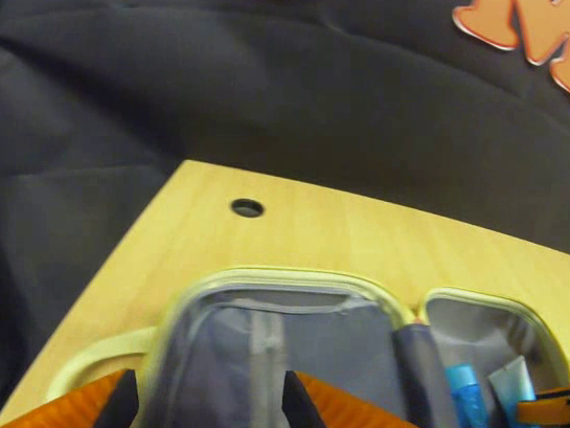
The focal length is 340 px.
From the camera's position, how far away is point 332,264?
1.700ft

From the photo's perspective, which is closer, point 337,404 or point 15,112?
point 337,404

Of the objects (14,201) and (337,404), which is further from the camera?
(14,201)

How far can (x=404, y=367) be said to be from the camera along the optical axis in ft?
0.922

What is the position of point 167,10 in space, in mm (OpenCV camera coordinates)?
(-164, -378, 424)

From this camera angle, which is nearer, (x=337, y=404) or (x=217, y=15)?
(x=337, y=404)

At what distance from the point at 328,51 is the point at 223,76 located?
0.180m

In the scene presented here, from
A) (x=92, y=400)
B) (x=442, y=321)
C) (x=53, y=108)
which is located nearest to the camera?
(x=92, y=400)

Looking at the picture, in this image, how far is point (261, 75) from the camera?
50.4cm

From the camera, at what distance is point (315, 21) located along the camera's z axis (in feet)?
1.422

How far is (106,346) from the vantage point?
25.9 cm

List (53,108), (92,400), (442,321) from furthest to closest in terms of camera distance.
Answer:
(53,108), (442,321), (92,400)

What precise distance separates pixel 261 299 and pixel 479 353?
0.334m

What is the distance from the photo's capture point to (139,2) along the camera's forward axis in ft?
1.346

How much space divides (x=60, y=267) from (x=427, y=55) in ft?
3.076

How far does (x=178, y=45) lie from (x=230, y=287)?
440 mm

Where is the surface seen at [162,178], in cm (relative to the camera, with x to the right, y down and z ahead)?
(-25.5, -8.8, 66.9)

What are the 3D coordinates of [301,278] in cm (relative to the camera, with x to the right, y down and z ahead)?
(2.0, 7.9, 35.8)

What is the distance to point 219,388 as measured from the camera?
0.258m

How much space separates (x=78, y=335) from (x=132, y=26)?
539mm

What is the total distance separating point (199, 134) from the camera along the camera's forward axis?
592 millimetres

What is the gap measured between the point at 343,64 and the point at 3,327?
43.25 inches

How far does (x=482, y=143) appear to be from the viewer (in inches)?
21.04
